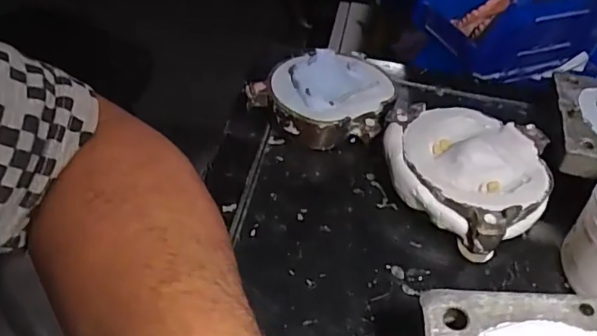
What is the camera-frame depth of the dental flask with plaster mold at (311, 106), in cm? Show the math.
Edges: (246, 93), (396, 93)
True span across the view ≈ 11.5 cm
Span in pixels = 396 - 246 = 150 px
Focal length ≈ 560 px
Depth = focal length * true span / span in pixels = 560 * 11.5 / 150 = 42.9 cm
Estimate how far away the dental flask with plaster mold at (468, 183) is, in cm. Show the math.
Edges: (391, 183), (553, 183)
True span across the view ≈ 10.9 cm
Span in pixels = 553 - 391 = 162 px
Depth = focal length * true span / span in pixels = 560 * 10.9 / 162 = 37.7 cm
